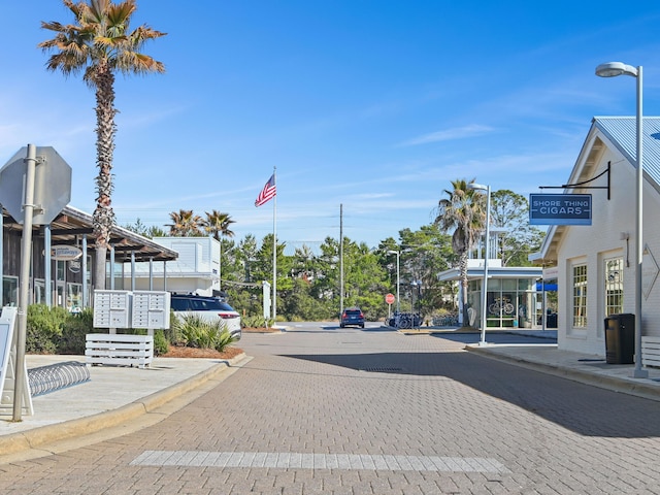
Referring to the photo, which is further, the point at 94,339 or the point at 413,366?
the point at 413,366

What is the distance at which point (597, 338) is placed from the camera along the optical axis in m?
21.4

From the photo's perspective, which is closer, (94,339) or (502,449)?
(502,449)

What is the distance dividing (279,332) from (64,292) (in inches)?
557

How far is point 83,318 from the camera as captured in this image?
18844 mm

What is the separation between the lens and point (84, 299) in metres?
25.4

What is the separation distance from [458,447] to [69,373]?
22.6ft

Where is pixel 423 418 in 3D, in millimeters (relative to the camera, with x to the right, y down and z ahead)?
(1337, 2446, 10578)

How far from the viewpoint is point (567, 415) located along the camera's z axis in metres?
11.1

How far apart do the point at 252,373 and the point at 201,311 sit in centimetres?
756

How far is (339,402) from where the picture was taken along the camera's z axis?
12.3 m

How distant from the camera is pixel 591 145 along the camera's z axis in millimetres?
21406

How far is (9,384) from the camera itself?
867cm

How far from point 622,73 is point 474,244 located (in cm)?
3165

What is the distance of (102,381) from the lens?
1316 cm

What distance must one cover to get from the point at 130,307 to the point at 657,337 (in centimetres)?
1173

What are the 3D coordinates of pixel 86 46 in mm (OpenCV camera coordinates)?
(-7309, -6011, 22125)

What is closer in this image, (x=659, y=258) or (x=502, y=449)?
(x=502, y=449)

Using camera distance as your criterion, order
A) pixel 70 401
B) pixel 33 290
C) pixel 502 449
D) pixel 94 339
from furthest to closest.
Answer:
pixel 33 290 → pixel 94 339 → pixel 70 401 → pixel 502 449

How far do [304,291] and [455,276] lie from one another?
23558 millimetres

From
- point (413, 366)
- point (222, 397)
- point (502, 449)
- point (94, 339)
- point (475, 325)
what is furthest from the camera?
point (475, 325)

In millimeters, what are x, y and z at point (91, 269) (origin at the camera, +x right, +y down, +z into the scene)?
(-11571, 1075, 35781)

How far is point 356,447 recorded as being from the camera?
27.5ft
